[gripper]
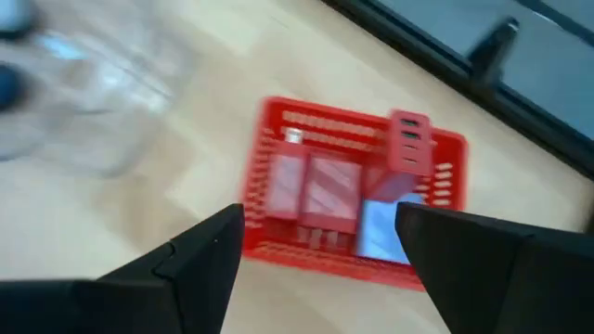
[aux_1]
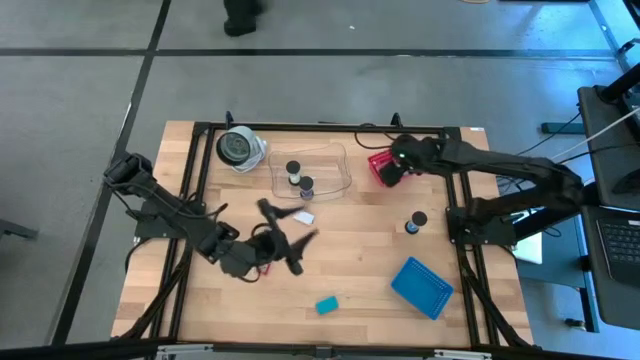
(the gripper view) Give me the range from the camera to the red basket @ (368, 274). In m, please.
Approx. 0.20 m
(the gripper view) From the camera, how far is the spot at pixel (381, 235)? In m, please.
Approx. 0.23 m
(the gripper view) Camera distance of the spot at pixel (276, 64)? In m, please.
Approx. 0.28 m
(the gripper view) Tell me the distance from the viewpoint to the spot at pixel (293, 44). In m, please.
Approx. 0.29 m
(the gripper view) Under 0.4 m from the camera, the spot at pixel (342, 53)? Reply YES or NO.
YES
